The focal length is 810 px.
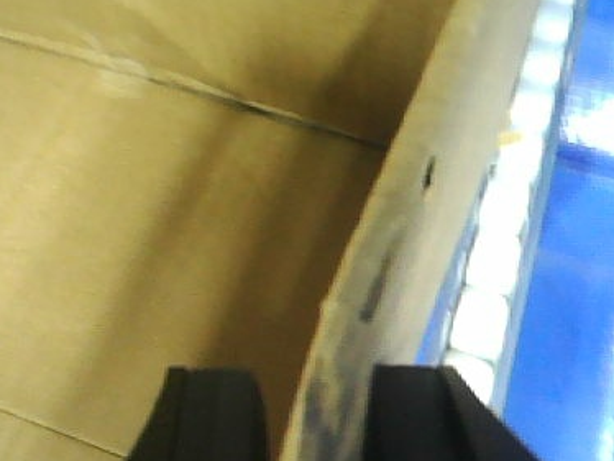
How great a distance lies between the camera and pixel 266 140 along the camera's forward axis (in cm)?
33.8

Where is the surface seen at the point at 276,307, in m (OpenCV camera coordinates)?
(-0.012, 0.030, 0.314)

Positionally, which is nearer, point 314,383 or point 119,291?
point 314,383

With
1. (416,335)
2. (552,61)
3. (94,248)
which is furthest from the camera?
(552,61)

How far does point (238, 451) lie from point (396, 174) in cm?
4.1

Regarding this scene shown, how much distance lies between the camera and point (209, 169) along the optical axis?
33.2cm

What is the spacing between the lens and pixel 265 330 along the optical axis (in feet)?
1.017

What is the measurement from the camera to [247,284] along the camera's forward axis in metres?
0.313

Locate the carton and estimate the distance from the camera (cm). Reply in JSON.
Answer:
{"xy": [23, 166], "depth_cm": 33.7}

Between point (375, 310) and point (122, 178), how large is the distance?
23.9 centimetres

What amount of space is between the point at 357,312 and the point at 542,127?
1.147ft

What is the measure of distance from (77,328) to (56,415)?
3.2 cm

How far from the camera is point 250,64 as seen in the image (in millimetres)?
322

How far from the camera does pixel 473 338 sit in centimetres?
35.6

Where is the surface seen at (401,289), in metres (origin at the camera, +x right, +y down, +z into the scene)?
(0.016, 0.010, 0.138)

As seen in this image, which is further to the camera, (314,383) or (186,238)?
(186,238)

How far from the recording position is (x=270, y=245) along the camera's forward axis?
0.320 m

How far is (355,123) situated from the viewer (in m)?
0.335
